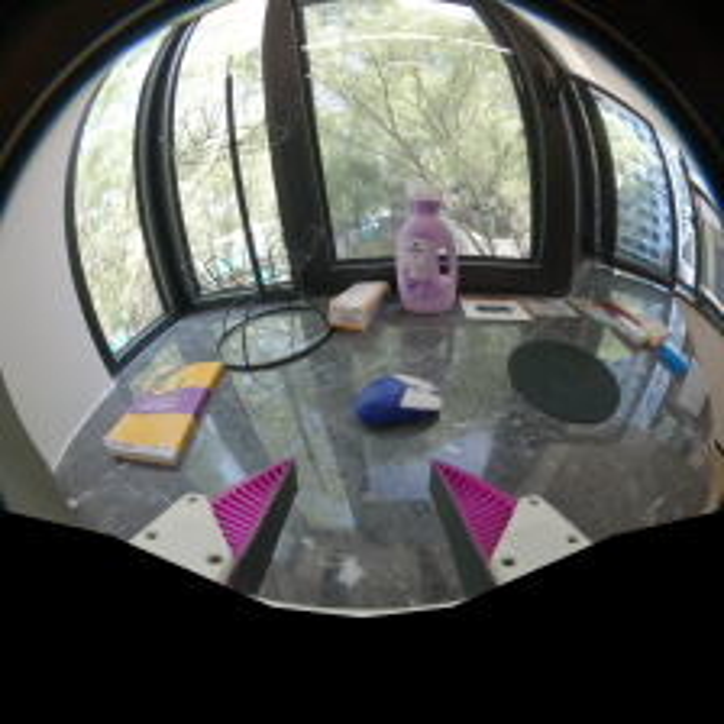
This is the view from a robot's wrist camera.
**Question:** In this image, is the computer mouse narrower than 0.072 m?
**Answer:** Yep

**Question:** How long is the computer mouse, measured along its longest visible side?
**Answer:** The longest visible dimension of the computer mouse is 0.103 m.

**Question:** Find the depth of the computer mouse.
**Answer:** The depth of the computer mouse is 0.324 m.

